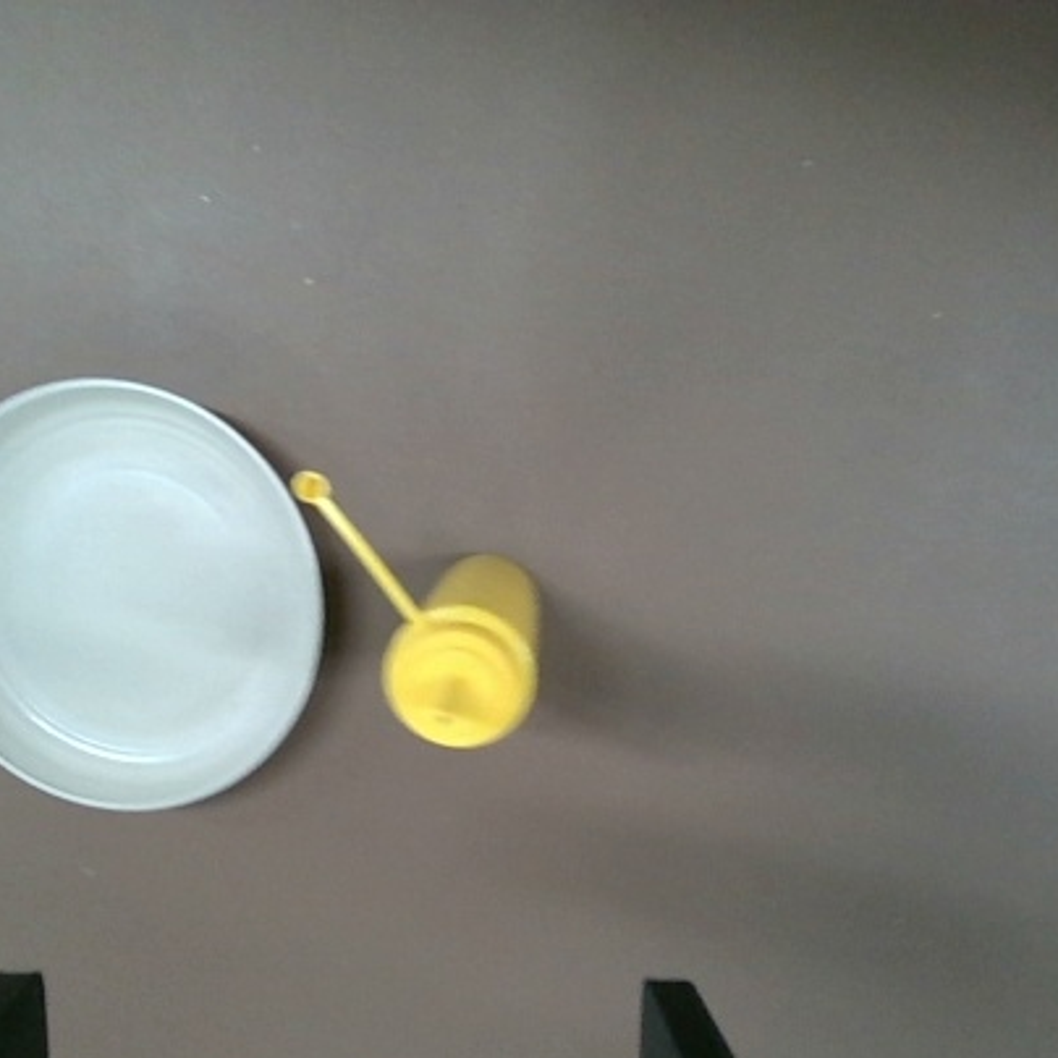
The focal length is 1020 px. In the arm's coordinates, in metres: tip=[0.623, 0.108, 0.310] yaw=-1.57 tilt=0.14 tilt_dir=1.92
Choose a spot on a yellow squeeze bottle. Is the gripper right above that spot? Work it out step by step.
Yellow squeeze bottle: pixel (462, 648)
Going straight down, the gripper lands at: (449, 736)
Offset right in the picture ≈ 0.005 m
Offset up in the picture ≈ 0.029 m
Picture right, in the arm's axes = (cos(yaw), sin(yaw)) = (cos(-1.57), sin(-1.57)) = (0.001, -1.000)
Picture up, in the arm's axes = (-sin(yaw), cos(yaw)) = (1.000, 0.001)
Move = offset right * picture right + offset up * picture up = 0.005 * (0.001, -1.000) + 0.029 * (1.000, 0.001) = (0.029, -0.005) m
New position = tip + move = (0.623, 0.108) + (0.029, -0.005) = (0.652, 0.103) m
Length of the move = sqrt(0.029^2 + (-0.005)^2) = 0.029 m
Lined up (within 0.02 m)? 0.029 >= 0.02, so no
